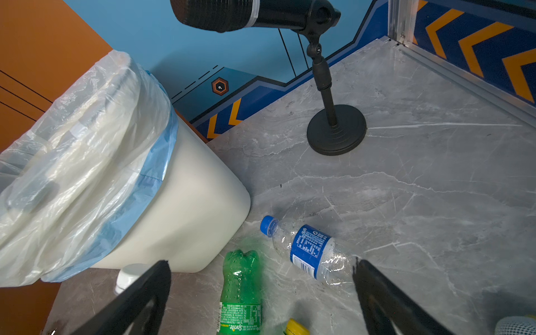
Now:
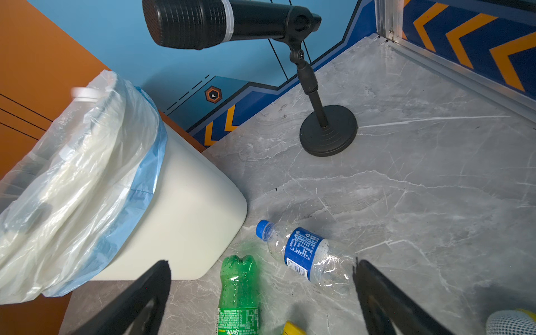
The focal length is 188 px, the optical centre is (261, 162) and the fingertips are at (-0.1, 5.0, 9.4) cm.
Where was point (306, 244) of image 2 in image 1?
[313, 242]
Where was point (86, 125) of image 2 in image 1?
[100, 102]
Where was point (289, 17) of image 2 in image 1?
[312, 7]
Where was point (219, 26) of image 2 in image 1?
[244, 8]
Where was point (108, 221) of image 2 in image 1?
[115, 206]
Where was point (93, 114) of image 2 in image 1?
[108, 90]
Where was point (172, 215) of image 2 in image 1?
[178, 205]
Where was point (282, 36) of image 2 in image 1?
[302, 28]
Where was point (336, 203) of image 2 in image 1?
[343, 202]
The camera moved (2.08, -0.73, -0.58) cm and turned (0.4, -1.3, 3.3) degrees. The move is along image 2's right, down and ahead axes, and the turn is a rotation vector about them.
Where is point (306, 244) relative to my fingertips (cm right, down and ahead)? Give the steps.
In image 1: (313, 242)
Lens distortion: small
With the camera's turn undone = (313, 242) rotated by (-0.4, 1.3, -3.3) degrees = (322, 241)
Parallax in x = 322 - 306 = 16 px
Pixels from centre = 322 - 261 = 61 px
Depth = (focal length * move right - pixels from centre * move ahead) / parallax = (188 * 2.08 - 61 * (-0.58)) / 16 = (391.04 - (-35.38)) / 16 = 426.42 / 16 = 26.7 cm
Right of the camera: about 6.3 cm
Down from the camera: about 10.9 cm
From the fingertips = (right, down, depth) - fingertips = (6.3, 10.9, 26.7) - (-0.1, 5.0, 9.4) = (6.4, 5.9, 17.3) cm
Would closing now pinch that exact spot? no
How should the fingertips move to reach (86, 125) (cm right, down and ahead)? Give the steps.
In image 1: (100, 102)
Lens distortion: small
With the camera's turn undone = (100, 102) rotated by (-0.4, 1.3, -3.3) degrees = (105, 114)
Parallax in x = 105 - 86 = 19 px
Pixels from centre = 105 - 261 = -156 px
Depth = (focal length * move right - pixels from centre * move ahead) / parallax = (188 * 2.08 - (-156) * (-0.58)) / 19 = (391.04 - 90.48) / 19 = 300.56 / 19 = 15.8 cm
Right of the camera: about -14.8 cm
Down from the camera: about -2.9 cm
From the fingertips = (right, down, depth) - fingertips = (-14.8, -2.9, 15.8) - (-0.1, 5.0, 9.4) = (-14.7, -7.9, 6.4) cm
Would closing now pinch that exact spot? no
